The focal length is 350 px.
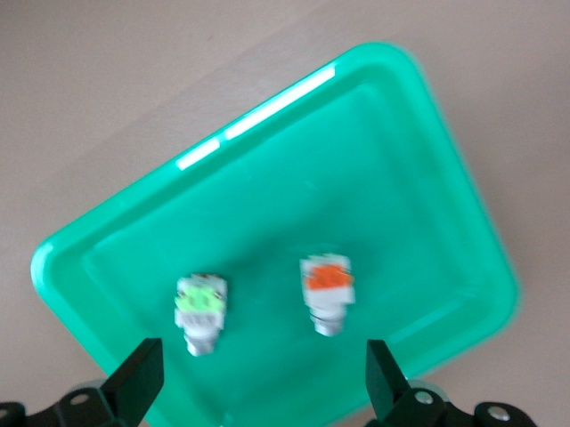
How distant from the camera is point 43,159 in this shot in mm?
271

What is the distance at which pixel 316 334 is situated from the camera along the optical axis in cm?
31.7

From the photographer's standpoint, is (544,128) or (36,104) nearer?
(36,104)

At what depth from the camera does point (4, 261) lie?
0.29 meters

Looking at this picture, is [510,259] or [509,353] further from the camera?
[509,353]

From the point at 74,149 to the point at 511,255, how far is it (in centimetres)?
38.6

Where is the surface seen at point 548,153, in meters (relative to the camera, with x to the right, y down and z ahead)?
(0.223, -0.055, 0.293)

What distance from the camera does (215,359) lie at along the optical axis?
0.32m

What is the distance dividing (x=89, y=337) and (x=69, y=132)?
16.3 centimetres

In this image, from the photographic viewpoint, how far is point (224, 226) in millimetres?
291

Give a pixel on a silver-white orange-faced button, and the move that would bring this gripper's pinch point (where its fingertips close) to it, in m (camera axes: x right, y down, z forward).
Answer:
(329, 288), offset (0.043, -0.006, 0.110)

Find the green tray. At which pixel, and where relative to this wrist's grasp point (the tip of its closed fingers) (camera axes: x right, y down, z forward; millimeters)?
(268,107), offset (-3, -141, 82)

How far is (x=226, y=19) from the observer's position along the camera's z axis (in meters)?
0.26

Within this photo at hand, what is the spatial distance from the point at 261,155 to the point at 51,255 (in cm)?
17.5

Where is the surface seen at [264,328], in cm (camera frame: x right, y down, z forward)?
(-2.2, 10.1, 31.3)

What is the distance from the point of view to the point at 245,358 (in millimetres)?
319

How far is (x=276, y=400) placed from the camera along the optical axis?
0.33 m

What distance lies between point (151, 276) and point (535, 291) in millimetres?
351

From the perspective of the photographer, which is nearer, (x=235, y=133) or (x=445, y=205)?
(x=235, y=133)
